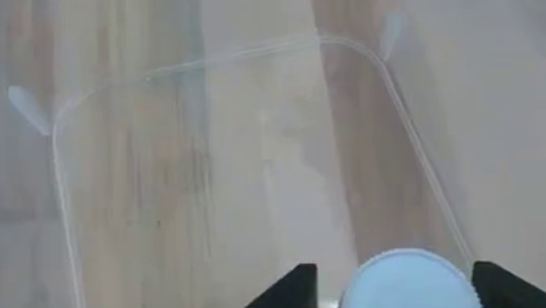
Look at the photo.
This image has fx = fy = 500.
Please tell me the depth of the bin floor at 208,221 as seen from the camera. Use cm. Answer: 16 centimeters
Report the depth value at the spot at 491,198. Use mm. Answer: 166 millimeters
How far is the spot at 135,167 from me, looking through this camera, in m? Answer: 0.17 meters
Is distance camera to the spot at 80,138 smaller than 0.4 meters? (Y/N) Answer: Y
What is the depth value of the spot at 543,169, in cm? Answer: 17 centimeters
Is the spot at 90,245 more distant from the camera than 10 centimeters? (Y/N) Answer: Y
